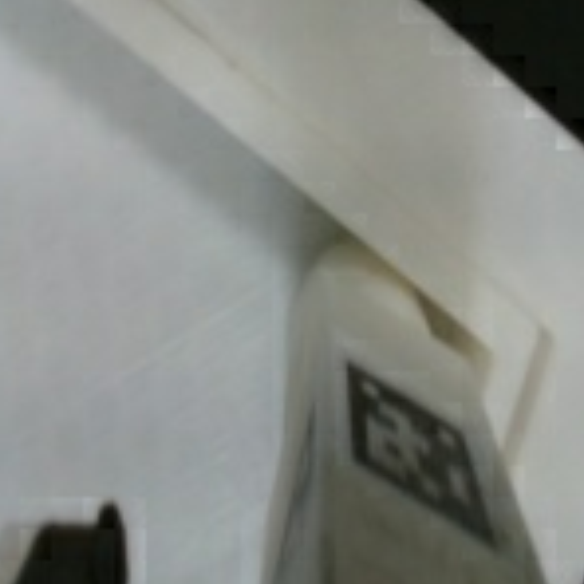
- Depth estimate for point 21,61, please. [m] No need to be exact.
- 0.14 m
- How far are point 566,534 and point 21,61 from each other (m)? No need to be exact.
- 0.13 m
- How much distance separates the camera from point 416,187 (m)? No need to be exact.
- 0.12 m
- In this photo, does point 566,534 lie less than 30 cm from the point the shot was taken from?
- Yes
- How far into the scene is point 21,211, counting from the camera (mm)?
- 146 mm
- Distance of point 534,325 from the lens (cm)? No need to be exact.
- 12 cm
